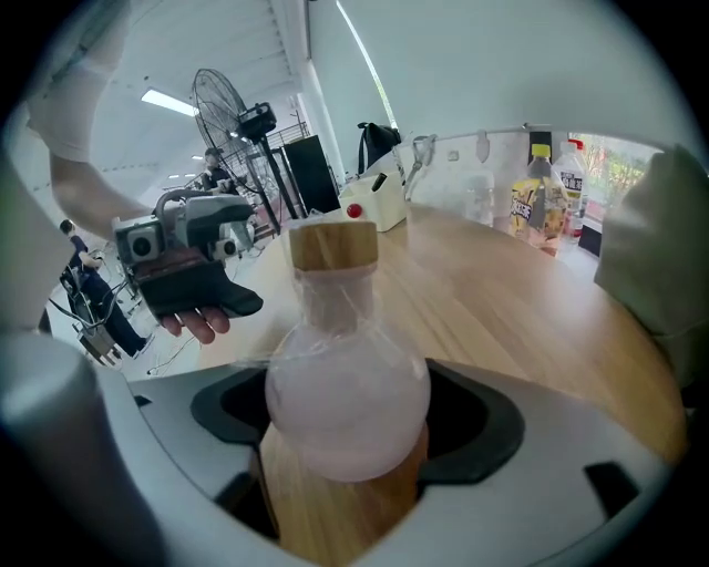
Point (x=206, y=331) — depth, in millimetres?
125 millimetres
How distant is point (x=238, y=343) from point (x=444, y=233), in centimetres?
36.4 centimetres
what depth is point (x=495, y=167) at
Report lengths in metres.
0.273 metres
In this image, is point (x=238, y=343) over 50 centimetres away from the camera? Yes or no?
no
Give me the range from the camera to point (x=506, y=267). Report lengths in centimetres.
16.4 centimetres
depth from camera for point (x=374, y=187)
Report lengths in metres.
0.329 metres
